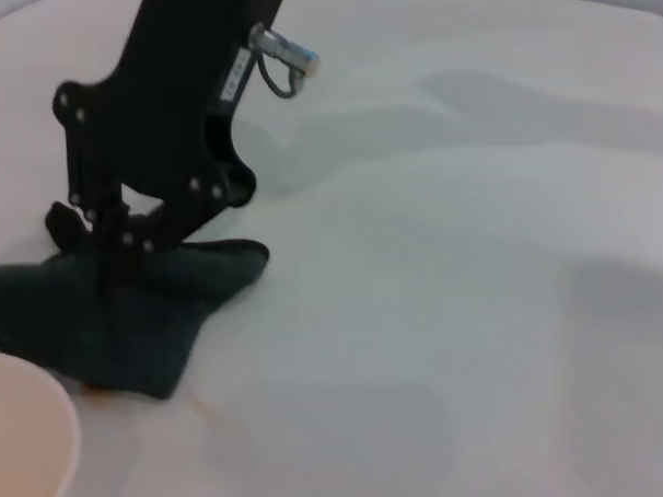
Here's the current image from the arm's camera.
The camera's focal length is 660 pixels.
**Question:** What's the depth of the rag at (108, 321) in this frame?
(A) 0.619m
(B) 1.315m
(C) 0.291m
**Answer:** (C)

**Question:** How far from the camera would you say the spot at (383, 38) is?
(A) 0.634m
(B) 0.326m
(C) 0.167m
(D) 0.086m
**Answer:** (A)

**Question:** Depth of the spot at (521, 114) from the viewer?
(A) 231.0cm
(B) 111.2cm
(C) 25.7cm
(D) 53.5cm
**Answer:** (D)

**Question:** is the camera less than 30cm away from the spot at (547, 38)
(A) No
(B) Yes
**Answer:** (A)

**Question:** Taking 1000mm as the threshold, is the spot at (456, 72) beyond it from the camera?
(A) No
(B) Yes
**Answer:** (A)

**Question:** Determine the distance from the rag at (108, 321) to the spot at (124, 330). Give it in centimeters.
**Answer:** 0.7cm

